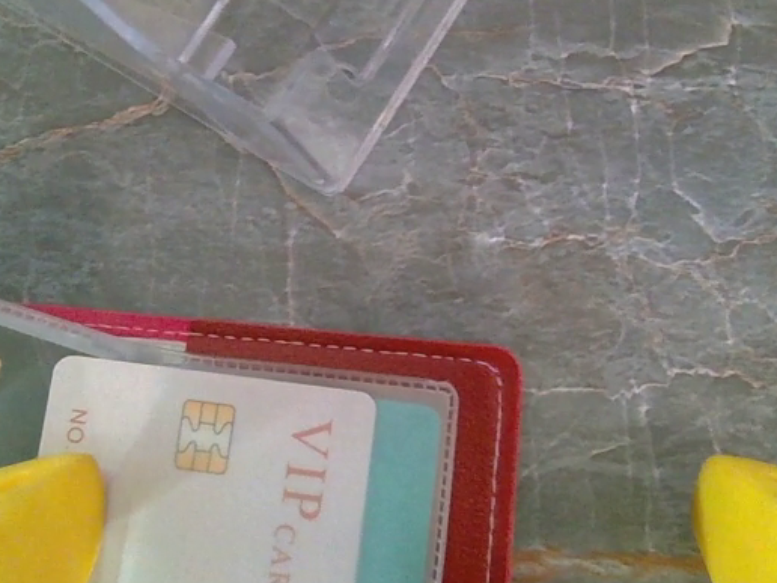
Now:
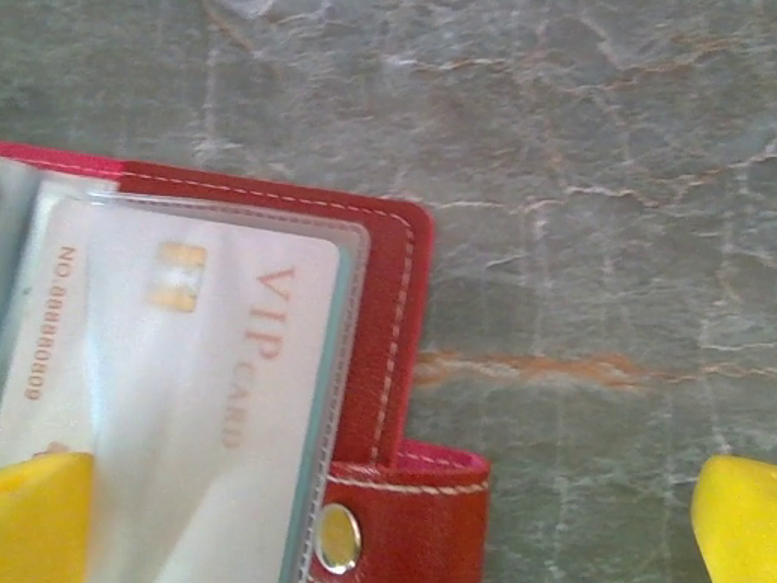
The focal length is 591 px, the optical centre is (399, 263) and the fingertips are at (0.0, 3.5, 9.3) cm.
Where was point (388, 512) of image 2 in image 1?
out of view
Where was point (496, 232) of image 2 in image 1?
[598, 419]
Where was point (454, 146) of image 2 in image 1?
[550, 329]
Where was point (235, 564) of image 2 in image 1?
out of view
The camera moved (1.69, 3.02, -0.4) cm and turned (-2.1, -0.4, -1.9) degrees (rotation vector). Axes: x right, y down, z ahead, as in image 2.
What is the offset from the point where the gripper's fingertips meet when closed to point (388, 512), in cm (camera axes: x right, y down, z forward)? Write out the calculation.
Match in image 1: out of view, so can't triangulate
Depth ≈ 8.8 cm
Right of the camera = (x − centre x) × depth / focal length = (388 − 399) × 8.8 / 591 = -0.2 cm
Down from the camera = (y − centre y) × depth / focal length = (512 − 263) × 8.8 / 591 = 3.7 cm
Offset = (right, down, depth) − fingertips = (-0.2, 3.7, 8.8) − (0.0, 3.5, 9.3) = (-0.2, 0.2, -0.5) cm
Is that point where the fingertips would close? yes
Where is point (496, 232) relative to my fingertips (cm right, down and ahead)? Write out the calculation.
Match in image 1: (598, 419)
Lens distortion: small
Corrected for the turn = (598, 419) rotated by (2.1, 0.4, 1.9) degrees = (596, 403)
Shift in y = 403 − 232 = 171 px
Pixels from centre = 403 − 263 = 140 px
Depth = (focal length × move down − pixels from centre × move ahead) / shift = (591 × 3.02 − 140 × (-0.4)) / 171 = (1784.82 − (-56)) / 171 = 1840.82 / 171 = 10.8 cm
Right of the camera = (x − centre x) × depth / focal length = (496 − 399) × 10.8 / 591 = 1.8 cm
Down from the camera = (y − centre y) × depth / focal length = (232 − 263) × 10.8 / 591 = -0.6 cm
Offset = (right, down, depth) − fingertips = (1.8, -0.6, 10.8) − (0.0, 3.5, 9.3) = (1.8, -4.1, 1.5) cm
Is that point where the fingertips would close? no
